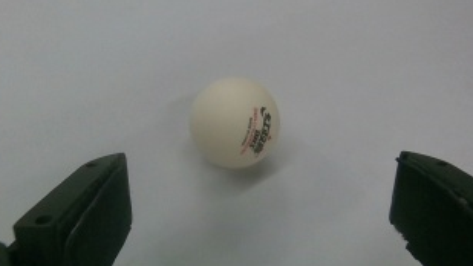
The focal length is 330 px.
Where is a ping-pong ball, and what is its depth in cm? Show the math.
Location: (236, 116)
Edge pixels: (190, 123), (279, 123)
Span in pixels = 279 - 190 = 89 px
True span ~ 3.7 cm
Depth = focal length * true span / span in pixels = 330 * 3.7 / 89 = 13.7 cm
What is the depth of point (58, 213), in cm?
6.9
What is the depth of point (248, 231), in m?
0.145
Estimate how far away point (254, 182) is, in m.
0.157
